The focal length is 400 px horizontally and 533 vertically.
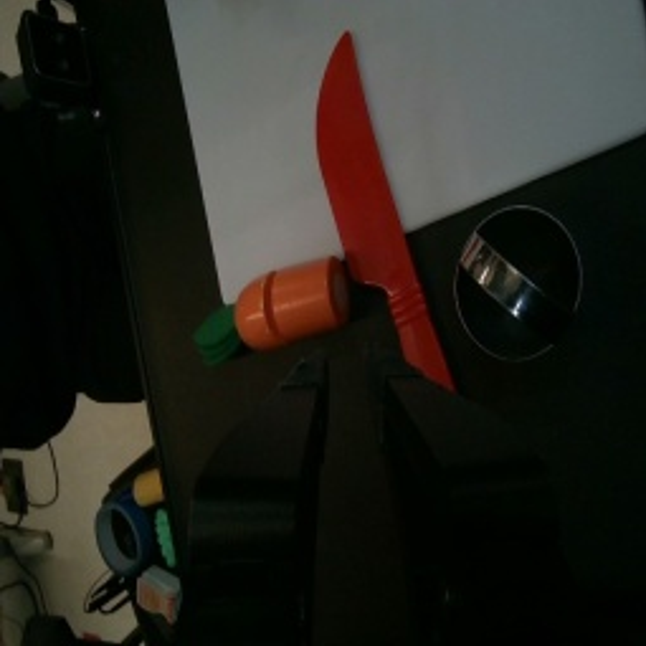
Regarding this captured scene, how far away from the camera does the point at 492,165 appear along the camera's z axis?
8.24 inches

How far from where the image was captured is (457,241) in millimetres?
222

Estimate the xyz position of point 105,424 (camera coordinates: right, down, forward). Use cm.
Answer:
(-82.1, 28.6, 149.0)

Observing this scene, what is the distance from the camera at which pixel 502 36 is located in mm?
203

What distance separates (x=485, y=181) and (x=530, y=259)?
0.04 m

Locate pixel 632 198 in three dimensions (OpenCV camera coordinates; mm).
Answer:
(147, -44, 185)

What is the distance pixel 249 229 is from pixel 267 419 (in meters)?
0.21

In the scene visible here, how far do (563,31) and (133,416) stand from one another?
4.925 ft

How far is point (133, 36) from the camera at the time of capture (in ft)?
1.08

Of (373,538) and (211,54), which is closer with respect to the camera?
(373,538)

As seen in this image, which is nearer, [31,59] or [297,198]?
[297,198]

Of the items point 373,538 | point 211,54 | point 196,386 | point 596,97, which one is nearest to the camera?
point 596,97

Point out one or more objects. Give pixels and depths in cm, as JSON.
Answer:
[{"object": "knife", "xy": [368, 201], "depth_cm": 24.0}]

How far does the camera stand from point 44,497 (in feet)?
5.60

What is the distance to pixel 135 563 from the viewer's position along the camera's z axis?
58.3cm

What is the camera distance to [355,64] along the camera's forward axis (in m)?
0.24

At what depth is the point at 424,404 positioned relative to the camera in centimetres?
9.7

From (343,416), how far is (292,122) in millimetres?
150
